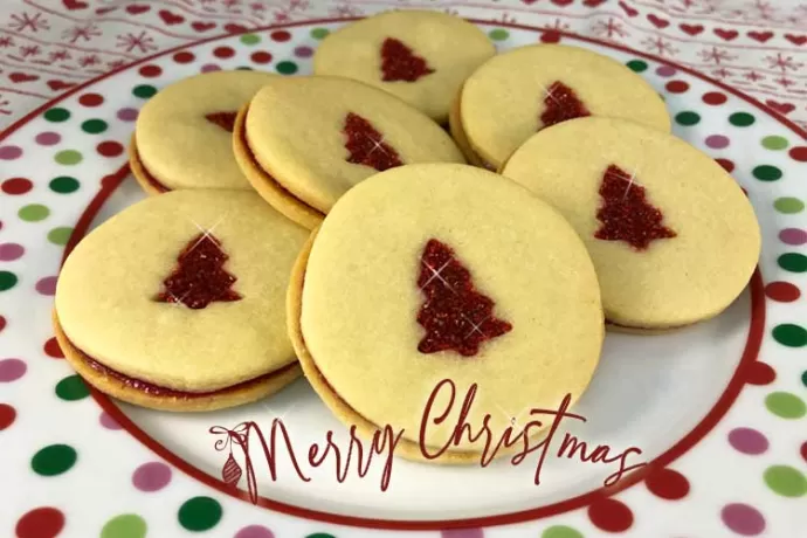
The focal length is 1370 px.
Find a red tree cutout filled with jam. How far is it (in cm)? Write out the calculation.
Position in the image: (453, 305)
Endpoints: (428, 242), (474, 354)
Span in the image = √((474 - 428)² + (354 - 242)²) = 121 px
True span ≈ 2.4 cm
Distance from the camera = focal length × true span / span in the image = 1370 × 2.4 / 121 = 27.2 cm
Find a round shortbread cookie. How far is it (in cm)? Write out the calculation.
Position in the image: (443, 304)
Endpoints: (289, 299), (600, 309)
Span in the image = √((600 - 289)² + (309 - 299)²) = 311 px
True span ≈ 6.2 cm
Distance from the camera = focal length × true span / span in the image = 1370 × 6.2 / 311 = 27.3 cm
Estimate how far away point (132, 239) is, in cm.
29.7
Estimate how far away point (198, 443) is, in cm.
28.0
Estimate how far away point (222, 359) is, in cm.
27.6
